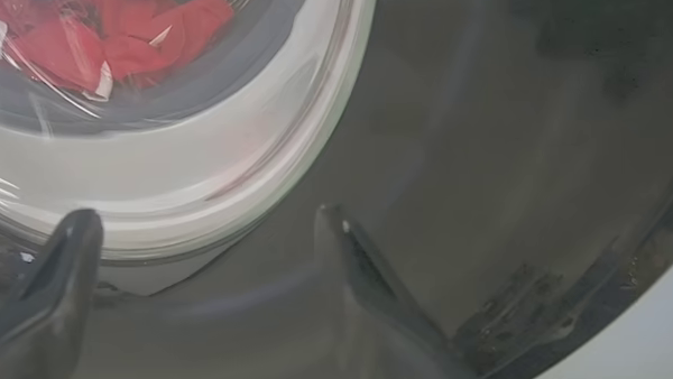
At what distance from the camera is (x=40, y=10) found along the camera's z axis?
1.262 feet

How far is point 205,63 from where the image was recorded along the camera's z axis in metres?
0.398

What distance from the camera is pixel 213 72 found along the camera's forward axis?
0.388 m

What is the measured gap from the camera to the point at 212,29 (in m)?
0.404
